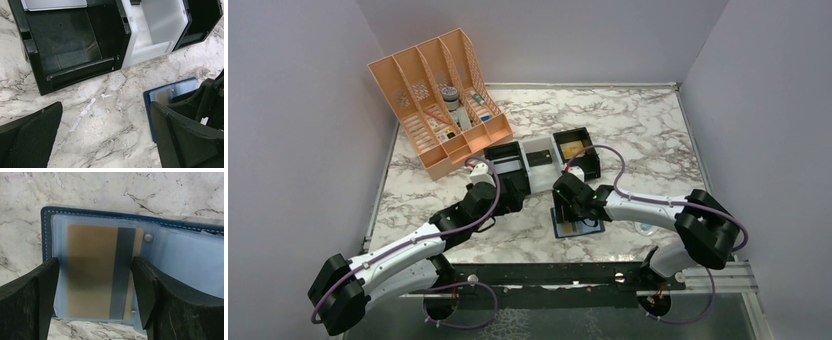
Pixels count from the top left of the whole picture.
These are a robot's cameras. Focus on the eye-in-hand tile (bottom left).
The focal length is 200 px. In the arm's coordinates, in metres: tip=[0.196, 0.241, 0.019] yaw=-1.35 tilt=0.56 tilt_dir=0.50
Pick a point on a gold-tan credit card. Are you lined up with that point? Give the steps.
Gold-tan credit card: at (91, 258)
Spot straight below the gripper: (96, 260)
Offset right in the image ≈ -0.004 m
Offset up in the image ≈ 0.002 m
Image right, in the arm's axes = (cos(yaw), sin(yaw)) = (cos(-1.35), sin(-1.35)) = (0.219, -0.976)
Image up, in the arm's axes = (-sin(yaw), cos(yaw)) = (0.976, 0.219)
Move = offset right × image right + offset up × image up = -0.004 × (0.219, -0.976) + 0.002 × (0.976, 0.219) = (0.001, 0.004) m
New position = tip + move = (0.196, 0.241) + (0.001, 0.004) = (0.197, 0.245) m
Length of the move = √(0.001² + 0.004²) = 0.004 m
Lined up (within 0.02 m)? 0.004 < 0.02, so yes
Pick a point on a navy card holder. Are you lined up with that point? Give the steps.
Navy card holder: at (45, 229)
Spot straight below the gripper: (96, 260)
Offset right in the image ≈ -0.040 m
Offset up in the image ≈ 0.022 m
Image right, in the arm's axes = (cos(yaw), sin(yaw)) = (cos(-1.35), sin(-1.35)) = (0.219, -0.976)
Image up, in the arm's axes = (-sin(yaw), cos(yaw)) = (0.976, 0.219)
Move = offset right × image right + offset up × image up = -0.040 × (0.219, -0.976) + 0.022 × (0.976, 0.219) = (0.013, 0.044) m
New position = tip + move = (0.196, 0.241) + (0.013, 0.044) = (0.209, 0.285) m
Length of the move = √(0.013² + 0.044²) = 0.046 m
Lined up (within 0.02 m)? 0.046 ≥ 0.02, so no
